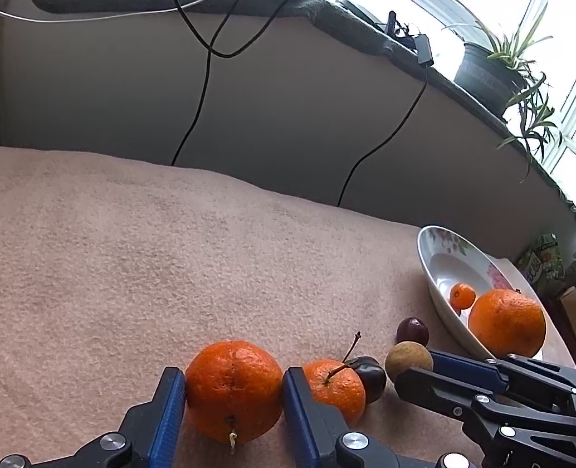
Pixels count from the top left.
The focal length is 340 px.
* **mandarin position in the image:** <234, 399>
* **estimated depth of the spot at <65, 232>:** 168 mm
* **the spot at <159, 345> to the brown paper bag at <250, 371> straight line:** Not in the image
* **depth at the pink towel at <72, 279>:** 148 mm
